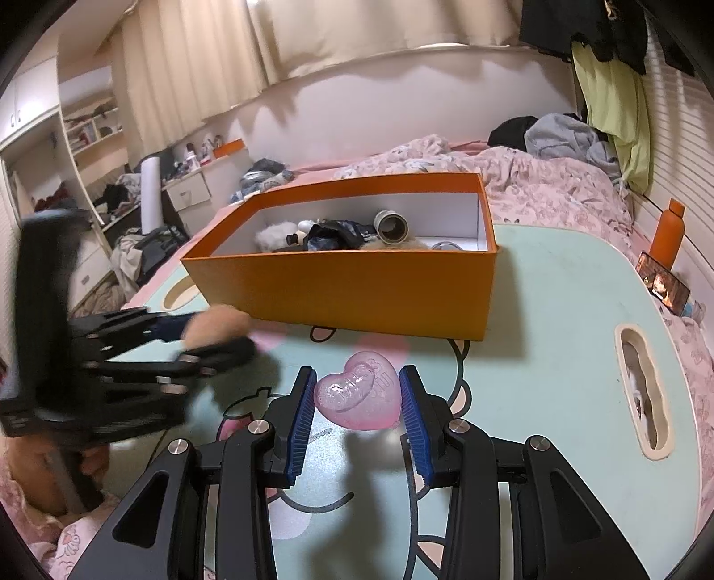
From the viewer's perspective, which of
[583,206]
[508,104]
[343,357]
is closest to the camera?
[343,357]

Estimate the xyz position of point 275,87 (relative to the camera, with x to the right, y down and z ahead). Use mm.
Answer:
(-457, -1146, 1193)

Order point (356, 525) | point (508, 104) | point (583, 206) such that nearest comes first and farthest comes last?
point (356, 525) < point (583, 206) < point (508, 104)

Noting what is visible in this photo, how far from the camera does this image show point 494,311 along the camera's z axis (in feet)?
0.593

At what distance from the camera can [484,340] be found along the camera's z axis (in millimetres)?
164

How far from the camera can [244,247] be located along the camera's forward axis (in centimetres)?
27.8

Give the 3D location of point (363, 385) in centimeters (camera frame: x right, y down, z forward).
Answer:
(0.3, 4.0, 11.1)

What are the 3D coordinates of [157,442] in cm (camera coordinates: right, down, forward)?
(-15.0, 11.2, 14.2)

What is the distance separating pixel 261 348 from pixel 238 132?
1758 millimetres

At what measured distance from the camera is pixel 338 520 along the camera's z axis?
9.7 cm

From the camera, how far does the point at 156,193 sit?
4.367 feet

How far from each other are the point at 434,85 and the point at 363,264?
1.335 meters

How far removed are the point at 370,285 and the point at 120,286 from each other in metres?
2.058

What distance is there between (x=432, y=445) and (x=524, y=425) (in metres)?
0.084

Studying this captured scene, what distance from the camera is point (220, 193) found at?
1364 mm

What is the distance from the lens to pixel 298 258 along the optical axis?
0.518 ft

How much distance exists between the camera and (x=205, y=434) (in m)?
0.146

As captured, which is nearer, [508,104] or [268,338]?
[268,338]

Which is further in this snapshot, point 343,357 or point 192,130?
point 192,130

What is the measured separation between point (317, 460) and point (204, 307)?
0.212 m

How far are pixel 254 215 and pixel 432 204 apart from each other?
191 millimetres

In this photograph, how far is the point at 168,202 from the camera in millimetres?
1413

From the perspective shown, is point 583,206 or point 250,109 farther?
point 250,109
